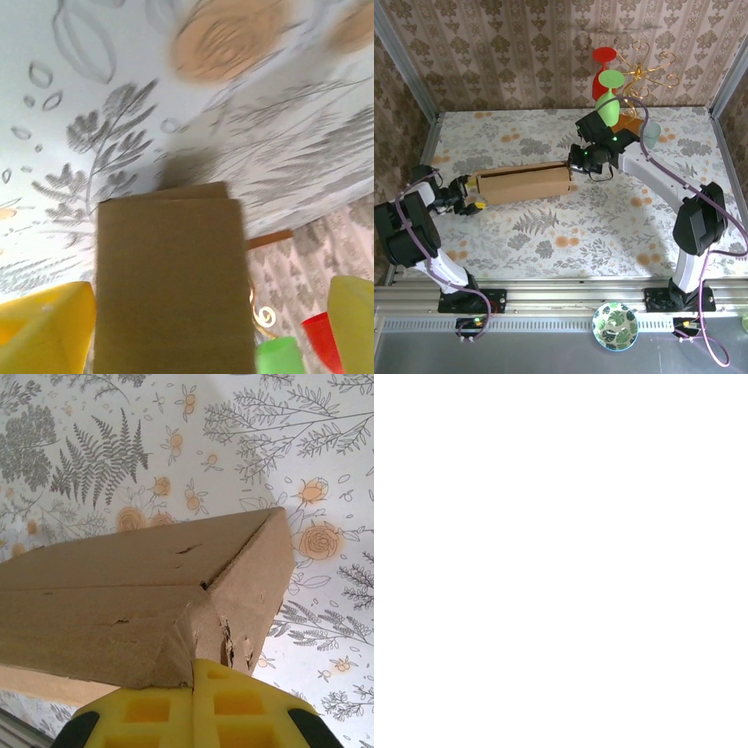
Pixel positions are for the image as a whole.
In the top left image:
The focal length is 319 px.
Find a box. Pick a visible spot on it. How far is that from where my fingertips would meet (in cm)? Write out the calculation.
Where the fingertips would meet: at (211, 294), depth ≈ 9.4 cm
Box: at (170, 284), depth ≈ 10.5 cm
Ahead = object depth - fingertip depth = 10.5 - 9.4 = 1.1 cm
Right of the fingertips ≈ -1.3 cm
Down from the fingertips ≈ 0.1 cm
Distance = √(ahead² + right² + down²) = √(1.1² + (-1.3)² + 0.1²) = 1.7 cm
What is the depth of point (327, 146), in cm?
17.9
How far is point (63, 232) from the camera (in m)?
0.17
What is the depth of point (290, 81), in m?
0.10
